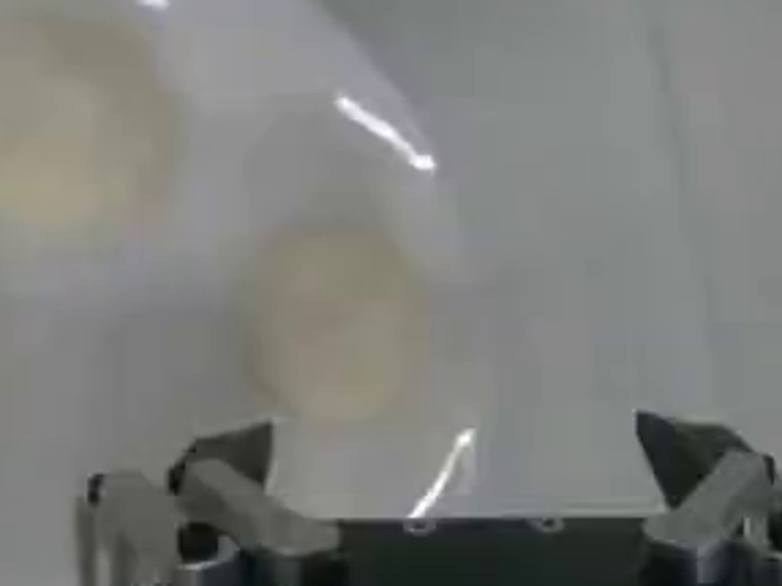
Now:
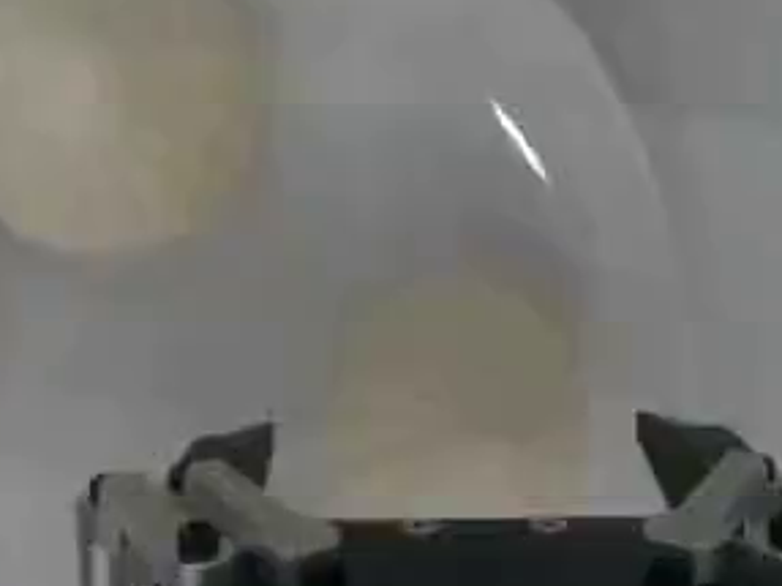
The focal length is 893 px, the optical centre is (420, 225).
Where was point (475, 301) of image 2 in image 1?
[332, 242]
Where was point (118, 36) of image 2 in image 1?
[60, 83]
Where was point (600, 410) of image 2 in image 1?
[427, 303]
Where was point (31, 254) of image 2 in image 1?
[22, 246]
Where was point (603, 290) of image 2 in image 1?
[413, 222]
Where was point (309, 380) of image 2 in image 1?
[233, 311]
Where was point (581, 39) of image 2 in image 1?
[371, 57]
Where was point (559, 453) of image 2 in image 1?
[407, 337]
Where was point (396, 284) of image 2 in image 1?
[278, 238]
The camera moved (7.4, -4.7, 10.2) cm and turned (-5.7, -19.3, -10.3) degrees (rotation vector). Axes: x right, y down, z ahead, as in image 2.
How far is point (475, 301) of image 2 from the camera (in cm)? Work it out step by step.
In image 1: (332, 242)
Lens distortion: small
Corrected for the turn = (332, 242) rotated by (5.7, 19.3, 10.3) degrees = (643, 163)
Shift in x = 643 − 475 = 168 px
Pixels from centre = 643 − 420 = 223 px
Depth = (focal length × move right − pixels from centre × move ahead) ÷ shift = (893 × 7.4 − 223 × 10.2) ÷ 168 = (6608.2 − 2274.6) ÷ 168 = 4333.6 ÷ 168 = 25.8 cm
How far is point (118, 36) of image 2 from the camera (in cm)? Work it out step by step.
In image 1: (60, 83)
Lens distortion: small
Corrected for the turn = (60, 83) rotated by (5.7, 19.3, 10.3) degrees = (410, -31)
Shift in x = 410 − 118 = 292 px
Pixels from centre = 410 − 420 = -10 px
Depth = (focal length × move right − pixels from centre × move ahead) ÷ shift = (893 × 7.4 − (-10) × 10.2) ÷ 292 = (6608.2 − (-102)) ÷ 292 = 6710.2 ÷ 292 = 23.0 cm
